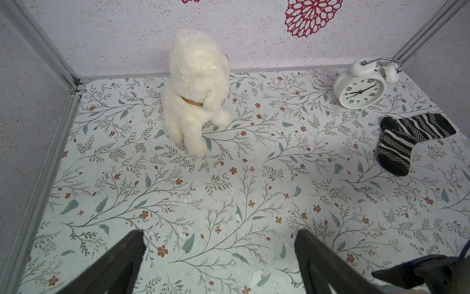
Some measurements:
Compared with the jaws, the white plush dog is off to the left.
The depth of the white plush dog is 27.5 cm.
